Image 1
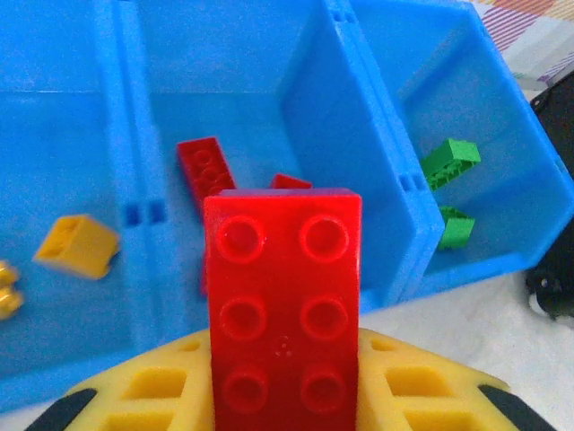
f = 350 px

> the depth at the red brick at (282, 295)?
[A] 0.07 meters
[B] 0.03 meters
A
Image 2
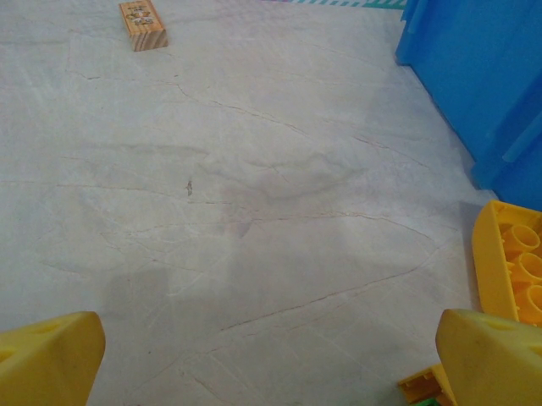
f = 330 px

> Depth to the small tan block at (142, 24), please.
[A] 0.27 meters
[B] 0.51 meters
A
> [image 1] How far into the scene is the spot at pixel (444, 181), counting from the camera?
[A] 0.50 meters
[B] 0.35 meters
B
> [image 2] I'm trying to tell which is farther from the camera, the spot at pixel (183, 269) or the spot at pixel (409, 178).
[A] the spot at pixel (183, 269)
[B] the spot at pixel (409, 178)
B
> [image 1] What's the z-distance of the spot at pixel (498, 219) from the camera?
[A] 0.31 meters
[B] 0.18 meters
A
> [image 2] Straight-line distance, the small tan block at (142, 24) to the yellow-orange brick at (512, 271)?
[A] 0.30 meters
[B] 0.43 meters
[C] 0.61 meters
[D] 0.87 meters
A
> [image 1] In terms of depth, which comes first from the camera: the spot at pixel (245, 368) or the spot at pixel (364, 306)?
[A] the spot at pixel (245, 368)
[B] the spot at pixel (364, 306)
A
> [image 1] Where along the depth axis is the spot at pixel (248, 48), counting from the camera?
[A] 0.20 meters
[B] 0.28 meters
B
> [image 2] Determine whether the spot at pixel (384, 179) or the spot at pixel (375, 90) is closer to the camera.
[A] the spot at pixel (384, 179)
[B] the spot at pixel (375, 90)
A
